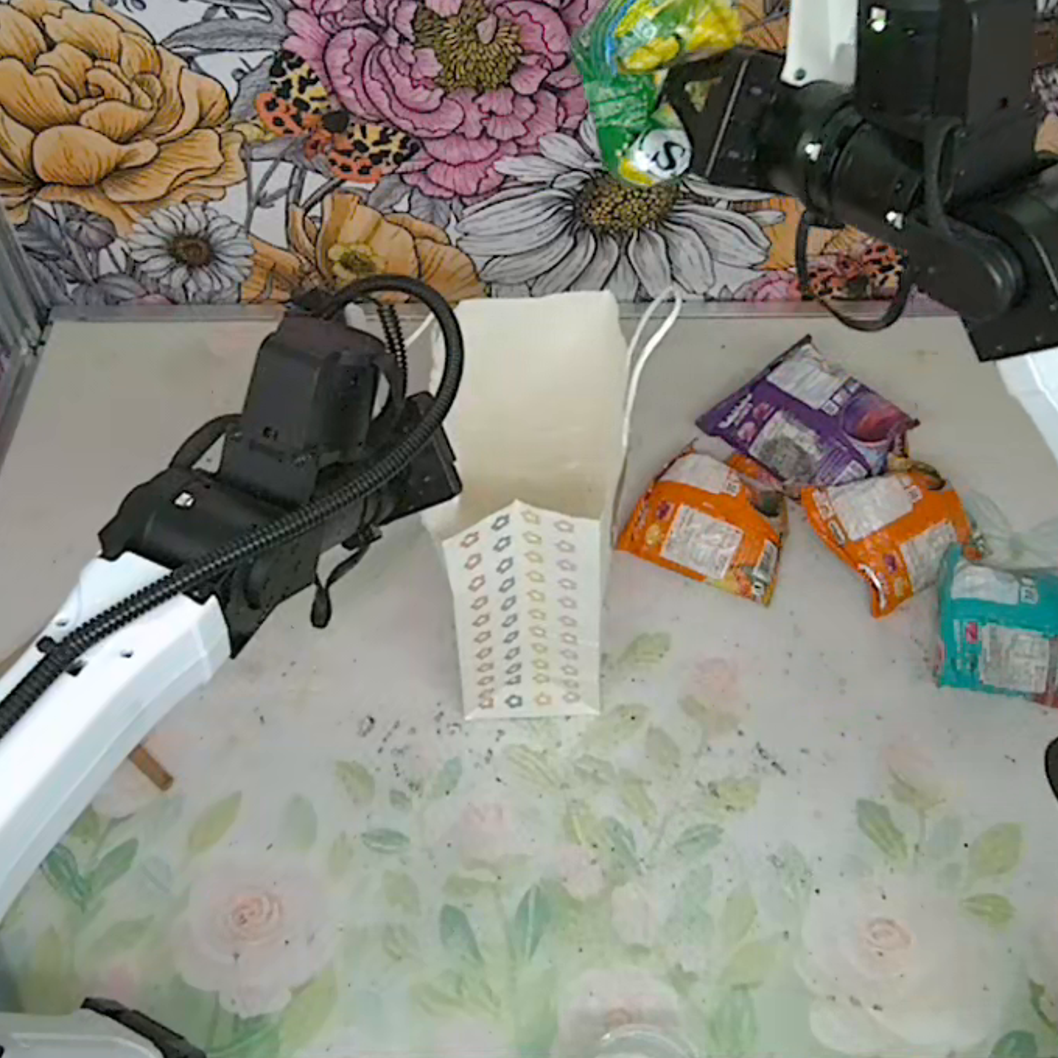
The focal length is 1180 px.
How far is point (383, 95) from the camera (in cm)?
107.5
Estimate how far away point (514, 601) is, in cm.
83.1
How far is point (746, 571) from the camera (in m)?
1.015
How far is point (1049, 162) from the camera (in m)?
0.510
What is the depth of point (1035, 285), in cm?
46.1
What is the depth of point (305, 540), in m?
0.567
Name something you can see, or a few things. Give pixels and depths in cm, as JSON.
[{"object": "purple snack packet", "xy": [808, 420], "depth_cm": 105.4}, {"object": "teal snack packet", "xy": [993, 632], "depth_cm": 95.0}]
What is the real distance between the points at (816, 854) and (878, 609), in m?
0.216
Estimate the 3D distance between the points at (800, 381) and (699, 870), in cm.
43.8
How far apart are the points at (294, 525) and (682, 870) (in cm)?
47.8
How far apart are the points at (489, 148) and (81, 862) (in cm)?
69.5
